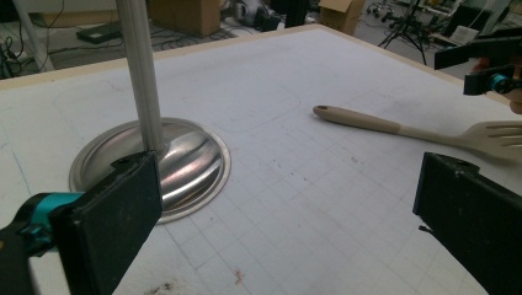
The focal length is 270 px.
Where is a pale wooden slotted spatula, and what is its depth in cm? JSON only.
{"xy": [491, 138], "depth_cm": 35.6}
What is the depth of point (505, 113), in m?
0.465
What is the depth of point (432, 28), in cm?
316.5
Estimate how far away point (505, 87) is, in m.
0.260
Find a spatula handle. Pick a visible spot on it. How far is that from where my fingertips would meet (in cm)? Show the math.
Where the fingertips would meet: at (284, 165), depth ≈ 11.4 cm
Spatula handle: at (341, 116), depth ≈ 35.5 cm
Ahead = object depth − fingertip depth = 35.5 − 11.4 = 24.1 cm
Right of the fingertips ≈ 9.7 cm
Down from the fingertips ≈ -4.9 cm
Straight-line distance = √(ahead² + right² + down²) = √(24.1² + 9.7² + (-4.9)²) = 26.4 cm
